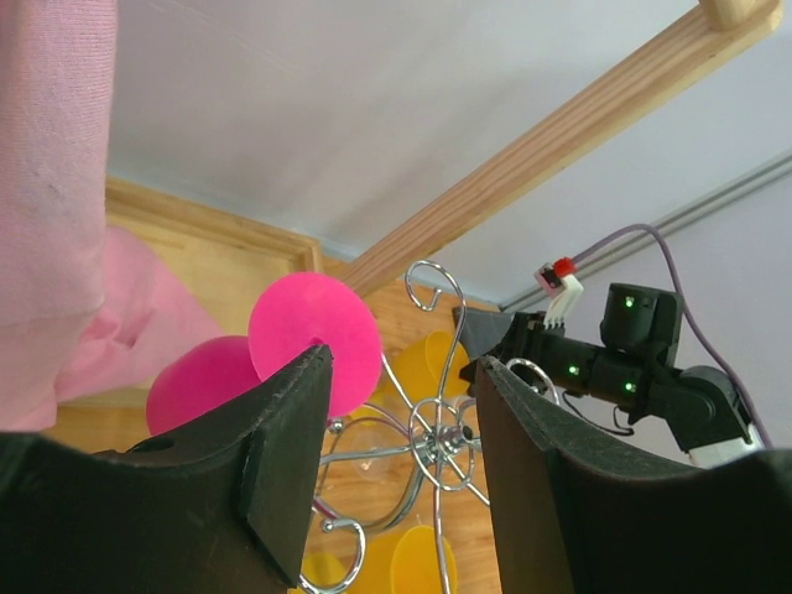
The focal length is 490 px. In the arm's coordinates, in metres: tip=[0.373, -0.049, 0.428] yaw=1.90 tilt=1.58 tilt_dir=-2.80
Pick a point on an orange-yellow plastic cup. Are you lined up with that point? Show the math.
Orange-yellow plastic cup: pixel (384, 574)
Where the gripper would land if it went straight down: (67, 565)
Gap right in the picture ≈ 0.210 m
Gap up in the picture ≈ 0.006 m
Picture right, in the arm's axes = (cos(yaw), sin(yaw)) = (cos(1.90), sin(1.90)) = (-0.323, 0.946)
Picture up, in the arm's axes = (-sin(yaw), cos(yaw)) = (-0.946, -0.323)
Move = gap right × picture right + gap up × picture up = 0.210 × (-0.323, 0.946) + 0.006 × (-0.946, -0.323) = (-0.074, 0.197) m
Goal = tip + move = (0.373, -0.049) + (-0.074, 0.197) = (0.299, 0.148) m
Length of the move = √((-0.074)² + 0.197²) = 0.210 m
Lined up (within 0.02 m)? 0.210 ≥ 0.02, so no
